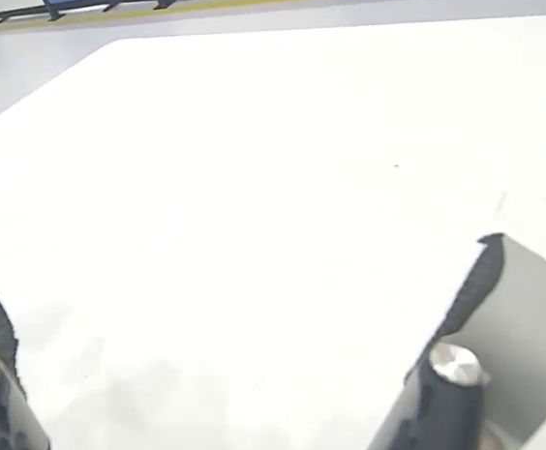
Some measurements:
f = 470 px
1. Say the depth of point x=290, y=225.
28.7 cm
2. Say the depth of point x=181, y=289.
26.6 cm
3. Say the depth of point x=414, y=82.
37.7 cm
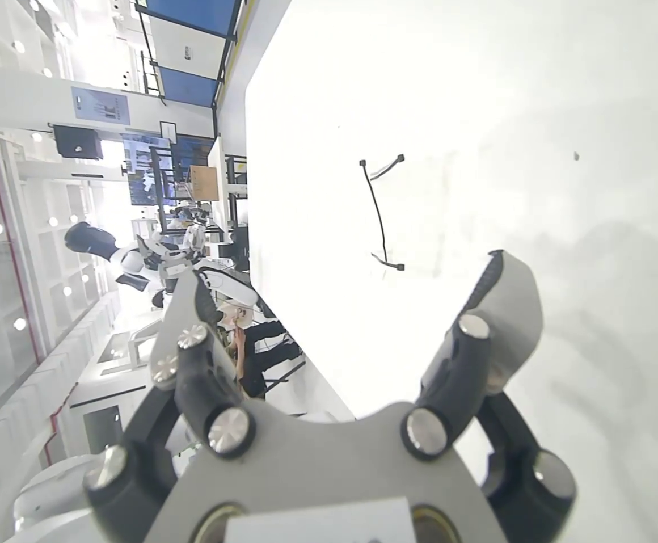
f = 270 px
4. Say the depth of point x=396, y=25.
20.4 cm
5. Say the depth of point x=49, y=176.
391.9 cm
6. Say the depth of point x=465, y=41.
15.7 cm
